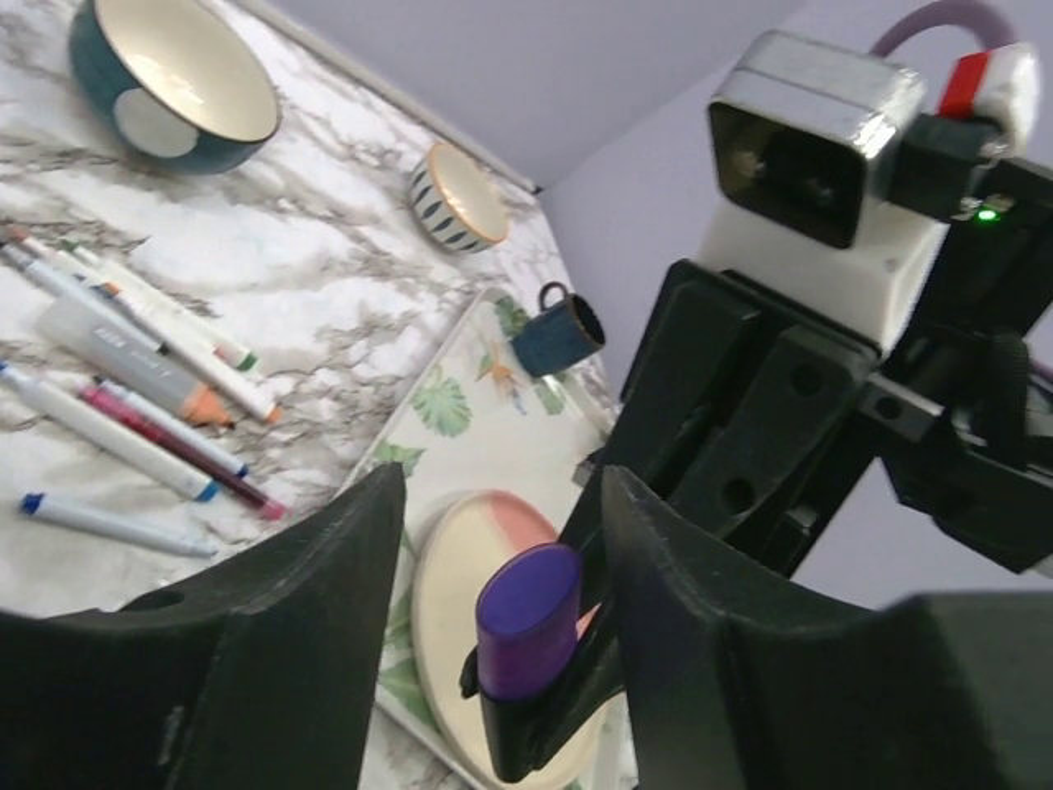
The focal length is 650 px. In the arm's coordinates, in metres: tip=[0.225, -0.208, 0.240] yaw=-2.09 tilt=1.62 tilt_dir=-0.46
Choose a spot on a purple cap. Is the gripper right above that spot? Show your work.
Purple cap: pixel (528, 604)
Where the gripper would land: (73, 701)
Error right in the picture ≈ 0.006 m
Error up in the picture ≈ -0.028 m (as if seen from straight overhead; perspective puts the point's pixel above the landing spot)
Picture right, in the arm's axes = (cos(yaw), sin(yaw)) = (cos(-2.09), sin(-2.09)) = (-0.496, -0.868)
Picture up, in the arm's axes = (-sin(yaw), cos(yaw)) = (0.868, -0.496)
Move = error right * picture right + error up * picture up = 0.006 * (-0.496, -0.868) + (-0.028) * (0.868, -0.496) = (-0.027, 0.009) m
Target = tip + move = (0.225, -0.208) + (-0.027, 0.009) = (0.198, -0.199) m
Distance to move = sqrt((-0.027)^2 + 0.009^2) = 0.028 m
Lined up (within 0.02 m)? 0.028 >= 0.02, so no
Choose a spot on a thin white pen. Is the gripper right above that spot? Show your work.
Thin white pen: pixel (78, 517)
Where the gripper would land: (73, 701)
Error right in the picture ≈ -0.033 m
Error up in the picture ≈ 0.066 m
Picture right, in the arm's axes = (cos(yaw), sin(yaw)) = (cos(-2.09), sin(-2.09)) = (-0.496, -0.868)
Picture up, in the arm's axes = (-sin(yaw), cos(yaw)) = (0.868, -0.496)
Move = error right * picture right + error up * picture up = -0.033 * (-0.496, -0.868) + 0.066 * (0.868, -0.496) = (0.074, -0.004) m
Target = tip + move = (0.225, -0.208) + (0.074, -0.004) = (0.299, -0.212) m
Distance to move = sqrt(0.074^2 + (-0.004)^2) = 0.074 m
Lined up (within 0.02 m)? 0.074 >= 0.02, so no
